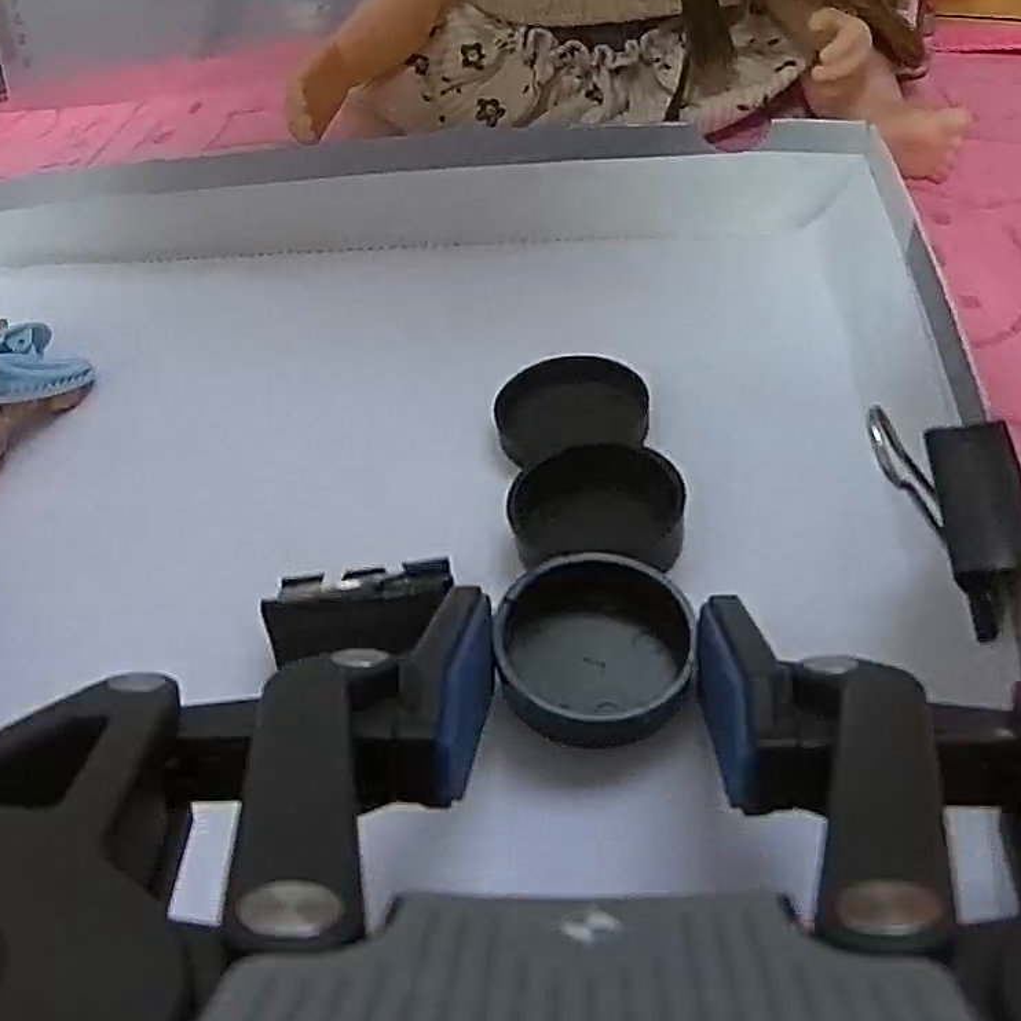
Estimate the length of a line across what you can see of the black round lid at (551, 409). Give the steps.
Actual size ~ 3.4 cm
Edge pixels: (494, 421), (647, 391)
Size in the image = sqrt((647 - 494)**2 + (421 - 391)**2) = 156 px
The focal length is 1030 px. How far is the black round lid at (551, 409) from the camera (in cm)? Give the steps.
Depth = focal length * actual size / size in the image = 1030 * 3.4 / 156 = 22.4 cm
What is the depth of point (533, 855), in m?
0.149
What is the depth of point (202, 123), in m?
0.399
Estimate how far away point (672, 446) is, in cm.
21.7
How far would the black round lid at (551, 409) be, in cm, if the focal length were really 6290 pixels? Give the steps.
Depth = focal length * actual size / size in the image = 6290 * 3.4 / 156 = 137.1 cm
